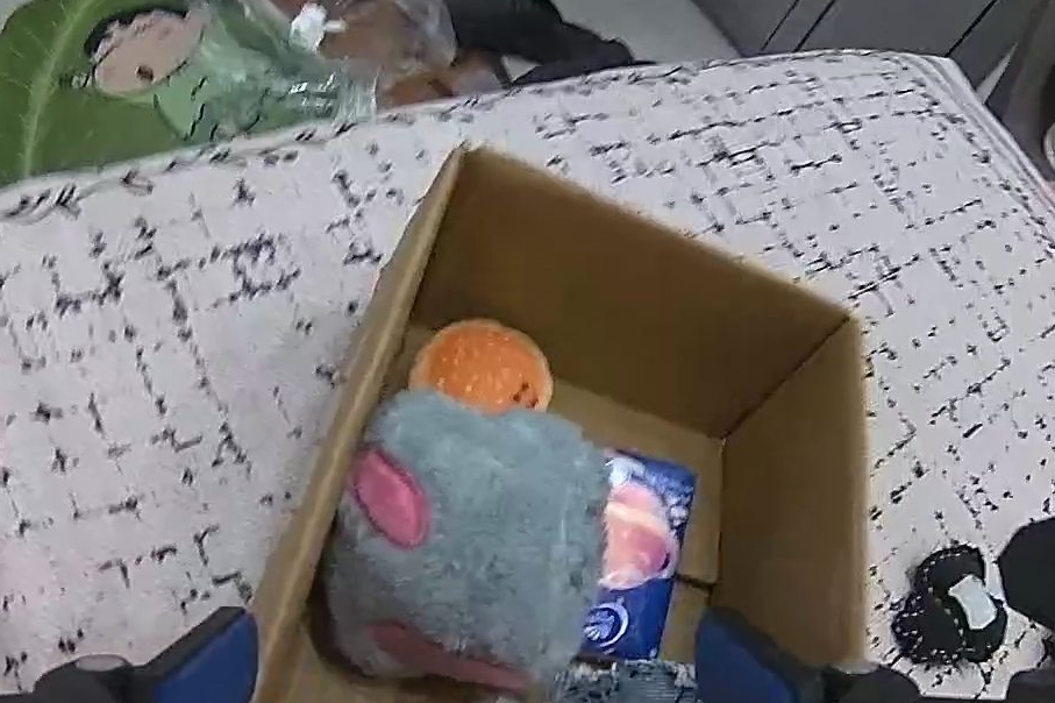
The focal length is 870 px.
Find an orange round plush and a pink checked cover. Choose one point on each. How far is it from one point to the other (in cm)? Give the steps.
Orange round plush: at (483, 366), depth ≈ 29.5 cm
Pink checked cover: at (23, 383), depth ≈ 27.2 cm
Offset across the image ≈ 16.0 cm
Depth offset = 29.5 - 27.2 = 2.3 cm
Total distance = √(offset across the image² + depth offset²) = √(16.0² + 2.3²) = 16.2 cm
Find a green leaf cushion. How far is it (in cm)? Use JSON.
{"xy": [23, 104], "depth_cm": 85.9}
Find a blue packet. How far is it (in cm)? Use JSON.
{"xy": [640, 558], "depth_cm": 28.5}
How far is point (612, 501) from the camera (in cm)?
28.9
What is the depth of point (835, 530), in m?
0.250
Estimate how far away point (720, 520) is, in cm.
32.8
